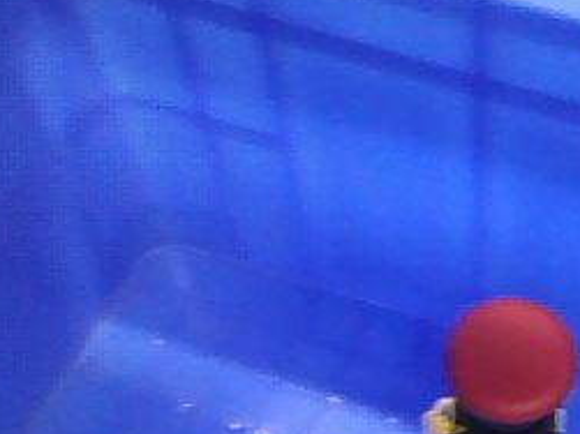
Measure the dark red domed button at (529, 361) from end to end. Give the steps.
True size ≈ 3.6 cm
Edges: (447, 361), (576, 361)
Size in pixels = 576 - 447 = 129 px
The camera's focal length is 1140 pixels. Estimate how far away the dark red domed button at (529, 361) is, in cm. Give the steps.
Distance from the camera = focal length * true size / size in pixels = 1140 * 3.6 / 129 = 31.8 cm
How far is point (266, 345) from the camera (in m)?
0.404
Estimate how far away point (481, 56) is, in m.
0.293
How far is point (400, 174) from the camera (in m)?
0.344
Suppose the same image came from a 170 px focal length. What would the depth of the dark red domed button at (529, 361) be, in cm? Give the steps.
Distance from the camera = focal length * true size / size in pixels = 170 * 3.6 / 129 = 4.7 cm
